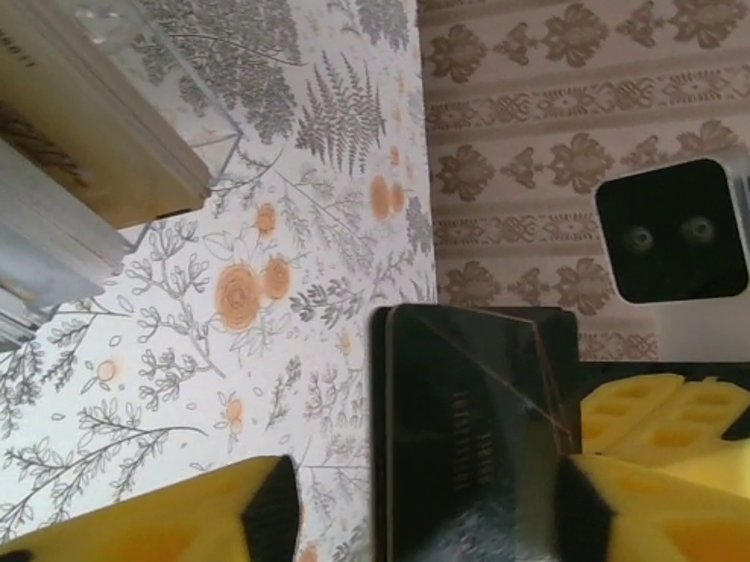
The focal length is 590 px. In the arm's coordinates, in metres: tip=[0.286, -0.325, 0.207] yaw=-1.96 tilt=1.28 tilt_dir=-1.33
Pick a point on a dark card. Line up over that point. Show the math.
Dark card: at (472, 492)
Where the gripper would land: (428, 481)
Offset right in the image ≈ -0.001 m
Offset up in the image ≈ 0.000 m
Image right, in the arm's axes = (cos(yaw), sin(yaw)) = (cos(-1.96), sin(-1.96)) = (-0.379, -0.925)
Image up, in the arm's axes = (-sin(yaw), cos(yaw)) = (0.925, -0.379)
Move = offset right × image right + offset up × image up = -0.001 × (-0.379, -0.925) + 0.000 × (0.925, -0.379) = (0.000, 0.001) m
Target = tip + move = (0.286, -0.325) + (0.000, 0.001) = (0.286, -0.324) m
Distance to move = √(0.000² + 0.001²) = 0.001 m
Already lined up (within 0.02 m)? 0.001 < 0.02, so yes
